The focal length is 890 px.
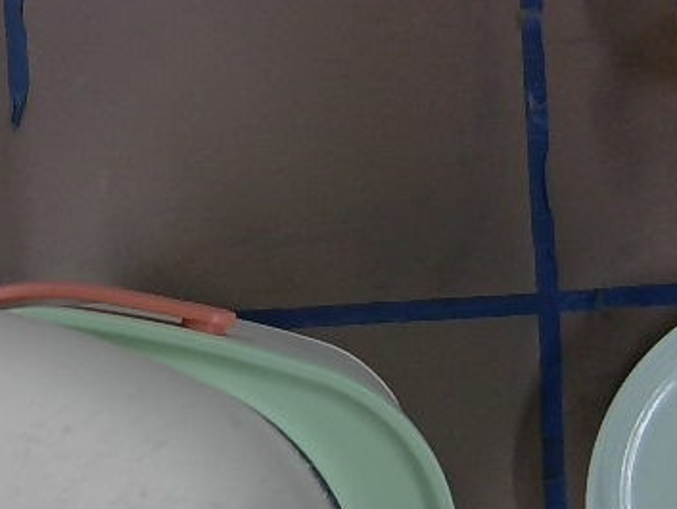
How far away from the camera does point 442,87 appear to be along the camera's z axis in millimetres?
421

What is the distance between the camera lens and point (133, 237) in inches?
16.64

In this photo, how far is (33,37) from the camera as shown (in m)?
0.424

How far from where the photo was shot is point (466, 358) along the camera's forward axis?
42.0 centimetres

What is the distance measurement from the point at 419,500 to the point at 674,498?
0.689ft

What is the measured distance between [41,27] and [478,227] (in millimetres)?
229

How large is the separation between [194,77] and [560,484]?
25.9 cm

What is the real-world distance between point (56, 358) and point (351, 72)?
24.6 cm

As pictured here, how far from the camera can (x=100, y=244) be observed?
1.387 ft

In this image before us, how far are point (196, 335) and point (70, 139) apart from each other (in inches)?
7.62

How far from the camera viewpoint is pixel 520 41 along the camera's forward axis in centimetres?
42.1

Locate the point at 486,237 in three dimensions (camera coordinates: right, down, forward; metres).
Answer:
(0.069, -0.008, 0.421)

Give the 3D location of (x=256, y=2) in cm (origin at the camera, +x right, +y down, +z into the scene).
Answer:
(-3.9, -11.8, 42.3)

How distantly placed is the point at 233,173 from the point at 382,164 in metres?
0.071

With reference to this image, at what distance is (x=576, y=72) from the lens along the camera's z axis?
420 millimetres

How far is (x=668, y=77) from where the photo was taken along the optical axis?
0.420 meters

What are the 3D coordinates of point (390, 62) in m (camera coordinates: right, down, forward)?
(0.024, -0.090, 0.422)

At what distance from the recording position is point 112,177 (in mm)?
423
